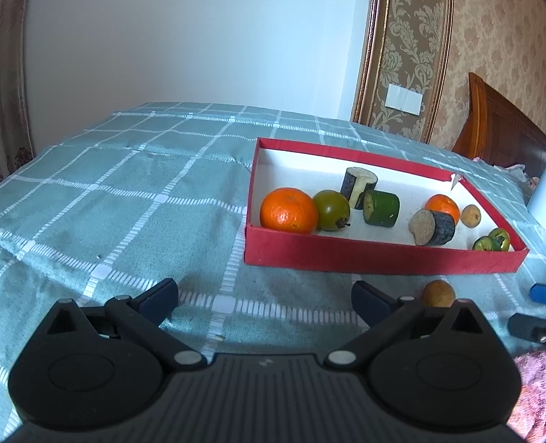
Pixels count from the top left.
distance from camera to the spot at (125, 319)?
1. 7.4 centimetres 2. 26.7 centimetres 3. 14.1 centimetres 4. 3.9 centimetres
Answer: 1
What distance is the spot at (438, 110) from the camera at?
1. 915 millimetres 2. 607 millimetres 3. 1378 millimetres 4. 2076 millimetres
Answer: 1
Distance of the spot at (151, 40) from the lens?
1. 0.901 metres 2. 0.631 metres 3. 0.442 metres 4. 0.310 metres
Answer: 2
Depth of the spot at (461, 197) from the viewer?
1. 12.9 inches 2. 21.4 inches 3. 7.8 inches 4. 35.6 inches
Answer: 1
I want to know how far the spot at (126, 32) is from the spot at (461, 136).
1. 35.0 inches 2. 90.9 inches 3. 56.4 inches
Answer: 3
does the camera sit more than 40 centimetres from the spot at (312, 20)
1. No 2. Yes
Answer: 2
